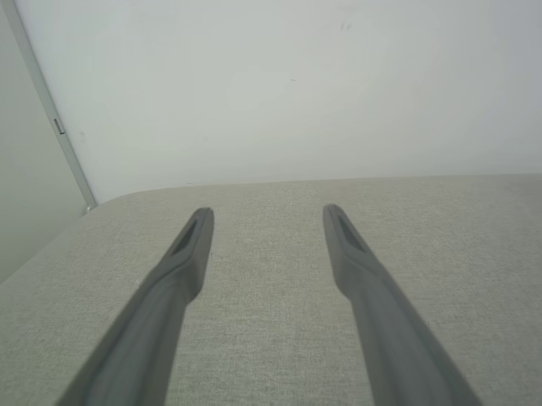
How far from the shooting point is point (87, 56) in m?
0.597

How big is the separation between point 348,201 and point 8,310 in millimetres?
430

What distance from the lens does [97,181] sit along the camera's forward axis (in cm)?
76.3

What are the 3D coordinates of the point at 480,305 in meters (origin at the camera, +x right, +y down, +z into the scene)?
(0.182, 0.090, 0.231)

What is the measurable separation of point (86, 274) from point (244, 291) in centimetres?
19.7

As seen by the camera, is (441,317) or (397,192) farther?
(397,192)

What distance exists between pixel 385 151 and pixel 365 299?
2.059 ft

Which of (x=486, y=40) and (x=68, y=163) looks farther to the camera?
(x=68, y=163)

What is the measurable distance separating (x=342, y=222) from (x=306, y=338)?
0.168 meters

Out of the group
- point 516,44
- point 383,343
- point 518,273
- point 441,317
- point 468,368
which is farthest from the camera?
point 516,44

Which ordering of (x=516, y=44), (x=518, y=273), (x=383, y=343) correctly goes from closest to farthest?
(x=383, y=343)
(x=518, y=273)
(x=516, y=44)

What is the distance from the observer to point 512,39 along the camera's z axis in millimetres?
497

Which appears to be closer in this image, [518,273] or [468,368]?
[468,368]

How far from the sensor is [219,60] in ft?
1.895

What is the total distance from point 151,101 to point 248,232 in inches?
17.94

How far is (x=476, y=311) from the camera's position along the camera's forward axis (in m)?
0.228

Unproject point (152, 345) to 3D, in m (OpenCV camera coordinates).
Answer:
(-0.026, 0.032, 0.064)

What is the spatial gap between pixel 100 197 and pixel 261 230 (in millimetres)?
629

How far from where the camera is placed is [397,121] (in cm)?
59.7

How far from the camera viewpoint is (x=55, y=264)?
1.186 feet

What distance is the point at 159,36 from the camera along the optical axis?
0.566 metres

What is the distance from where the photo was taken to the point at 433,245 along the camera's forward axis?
0.302 m

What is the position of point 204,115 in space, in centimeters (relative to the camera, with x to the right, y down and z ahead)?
(-15.2, -20.1, 63.9)
